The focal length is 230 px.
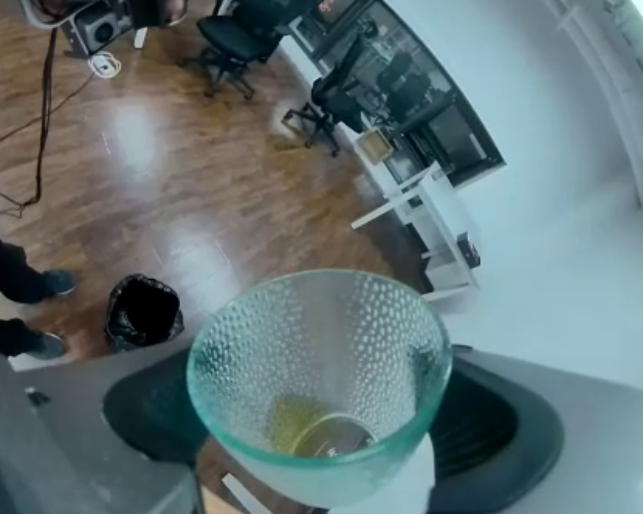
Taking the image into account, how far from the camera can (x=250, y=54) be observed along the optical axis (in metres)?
1.187

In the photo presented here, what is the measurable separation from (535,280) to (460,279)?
2.575 ft

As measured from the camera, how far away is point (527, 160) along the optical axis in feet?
5.465

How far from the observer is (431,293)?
1921 mm

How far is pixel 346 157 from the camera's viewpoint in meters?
2.357

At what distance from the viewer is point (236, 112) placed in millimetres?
1550

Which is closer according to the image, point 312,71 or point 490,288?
point 490,288

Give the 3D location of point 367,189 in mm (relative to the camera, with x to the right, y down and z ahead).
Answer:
(504, -721, 2411)

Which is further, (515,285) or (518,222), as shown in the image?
(518,222)

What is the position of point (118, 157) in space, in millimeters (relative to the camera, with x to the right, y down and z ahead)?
(-1073, -492, 925)

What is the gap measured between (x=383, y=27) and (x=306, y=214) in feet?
8.016

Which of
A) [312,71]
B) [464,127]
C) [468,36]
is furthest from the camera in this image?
[312,71]

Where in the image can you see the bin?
(143, 310)

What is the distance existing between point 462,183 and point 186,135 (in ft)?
8.365

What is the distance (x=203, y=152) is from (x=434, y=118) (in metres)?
2.442

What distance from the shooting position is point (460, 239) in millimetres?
1521

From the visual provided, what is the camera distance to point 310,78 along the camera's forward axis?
99.39 inches

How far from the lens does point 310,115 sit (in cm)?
195.9

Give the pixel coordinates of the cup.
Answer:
[318,378]
